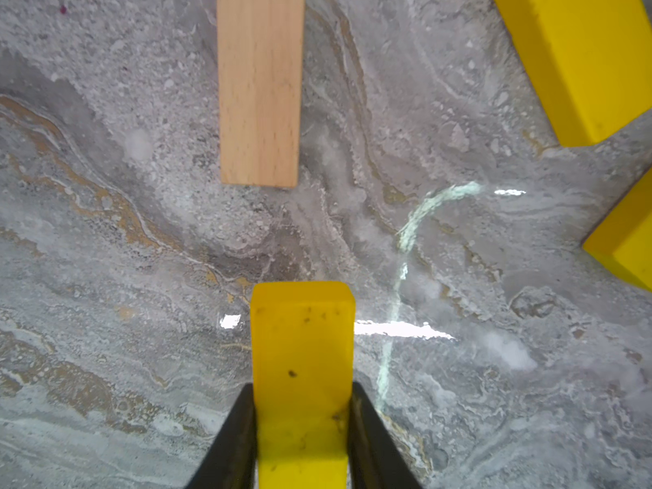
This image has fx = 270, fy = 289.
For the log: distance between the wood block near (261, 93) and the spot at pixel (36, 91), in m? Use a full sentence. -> Going straight from the wood block near (261, 93) to the spot at pixel (36, 91) covers 0.094 m.
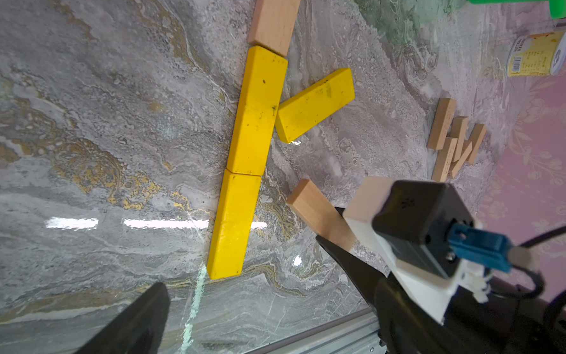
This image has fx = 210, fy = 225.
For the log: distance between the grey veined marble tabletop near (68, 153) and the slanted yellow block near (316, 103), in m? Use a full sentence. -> Going straight from the grey veined marble tabletop near (68, 153) to the slanted yellow block near (316, 103) covers 0.184 m.
